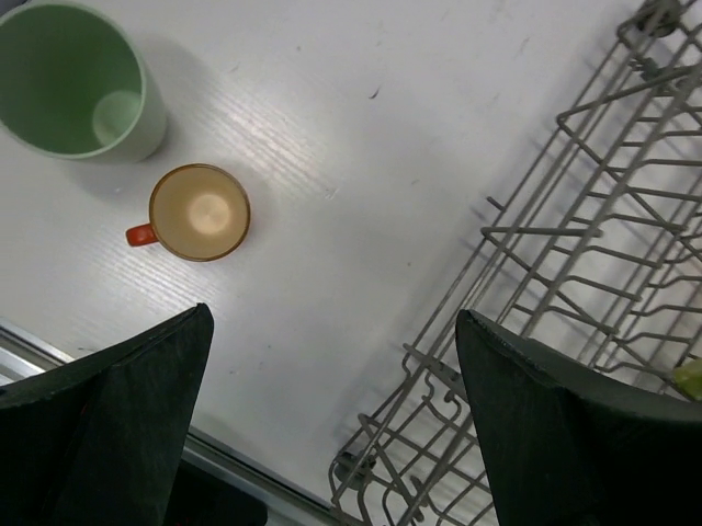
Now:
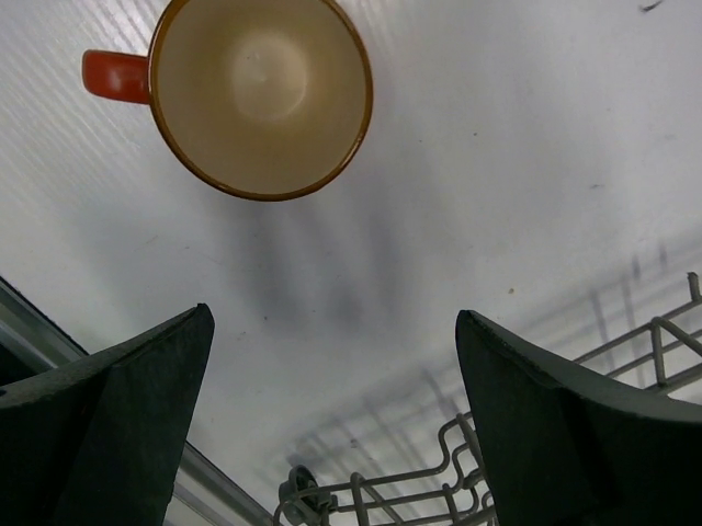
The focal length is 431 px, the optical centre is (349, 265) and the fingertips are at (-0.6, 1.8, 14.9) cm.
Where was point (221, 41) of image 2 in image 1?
[180, 204]
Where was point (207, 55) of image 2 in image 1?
[176, 212]
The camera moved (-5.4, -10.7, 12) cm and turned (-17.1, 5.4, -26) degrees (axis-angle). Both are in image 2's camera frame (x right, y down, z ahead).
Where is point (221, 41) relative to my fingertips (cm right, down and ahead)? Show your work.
In image 1: (180, 204)
Lens distortion: small
Without the rotation = (180, 204) rotated by (17.1, -5.4, 26) degrees = (192, -32)
Shift in y = -32 - 41 = -73 px
Pixels from centre = -32 - 265 = -297 px
Depth = (focal length * move down - pixels from centre * move ahead) / shift = (431 * (-10.7) - (-297) * 12) / (-73) = (-4611.7 - (-3564)) / (-73) = -1047.7 / (-73) = 14.4 cm
Right of the camera = (x - centre x) * depth / focal length = (221 - 349) * 14.4 / 431 = -4.3 cm
Down from the camera = (y - centre y) * depth / focal length = (41 - 265) * 14.4 / 431 = -7.5 cm
From the fingertips = (right, down, depth) - fingertips = (-4.3, -7.5, 14.4) - (-0.6, 1.8, 14.9) = (-3.7, -9.3, -0.5) cm
Between the fingers? no
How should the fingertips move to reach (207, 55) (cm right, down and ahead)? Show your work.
In image 1: (176, 212)
Lens distortion: small
Without the rotation = (176, 212) rotated by (17.1, -5.4, 26) degrees = (184, -25)
Shift in y = -25 - 55 = -80 px
Pixels from centre = -25 - 265 = -290 px
Depth = (focal length * move down - pixels from centre * move ahead) / shift = (431 * (-10.7) - (-290) * 12) / (-80) = (-4611.7 - (-3480)) / (-80) = -1131.7 / (-80) = 14.1 cm
Right of the camera = (x - centre x) * depth / focal length = (207 - 349) * 14.1 / 431 = -4.6 cm
Down from the camera = (y - centre y) * depth / focal length = (55 - 265) * 14.1 / 431 = -6.9 cm
From the fingertips = (right, down, depth) - fingertips = (-4.6, -6.9, 14.1) - (-0.6, 1.8, 14.9) = (-4.0, -8.7, -0.8) cm
Between the fingers? no
